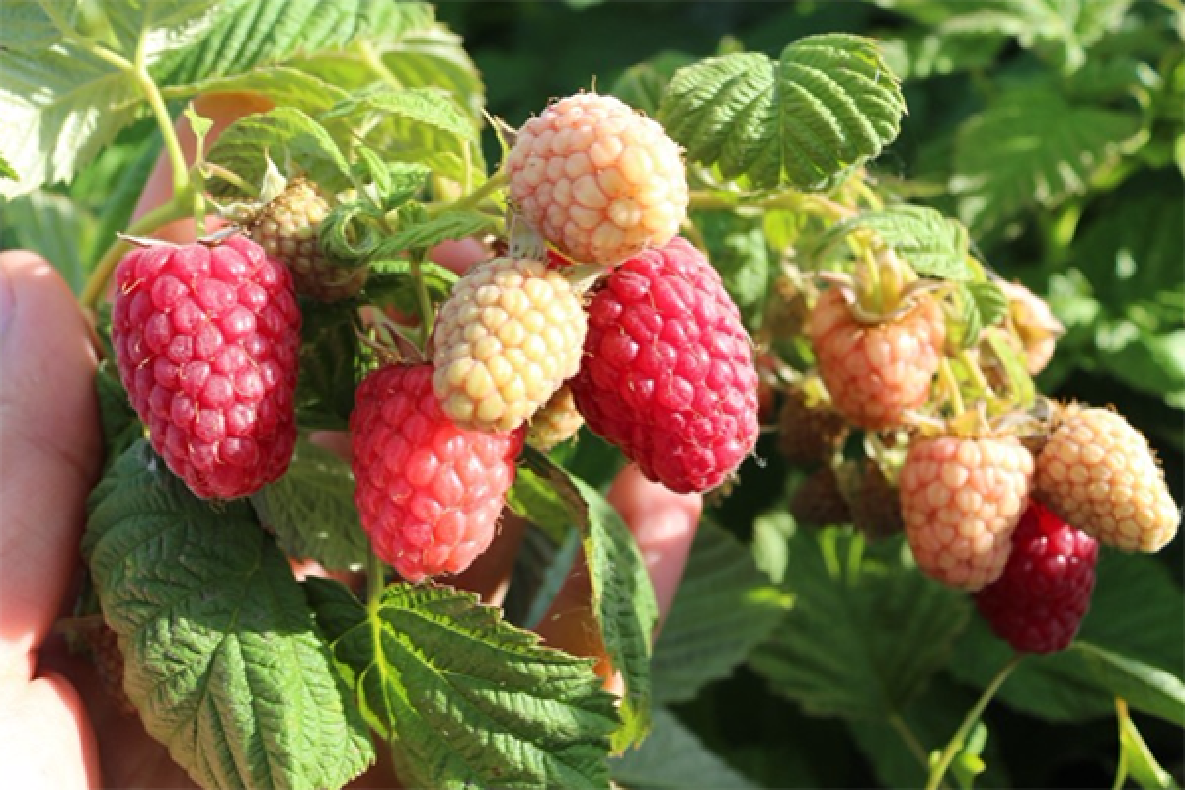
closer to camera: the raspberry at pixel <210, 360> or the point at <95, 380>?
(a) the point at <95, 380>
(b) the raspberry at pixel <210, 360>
b
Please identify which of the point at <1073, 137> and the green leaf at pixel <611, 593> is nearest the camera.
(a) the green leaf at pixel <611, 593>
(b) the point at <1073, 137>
a
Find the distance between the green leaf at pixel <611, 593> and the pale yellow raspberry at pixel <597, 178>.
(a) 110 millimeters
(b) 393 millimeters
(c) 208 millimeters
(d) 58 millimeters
d
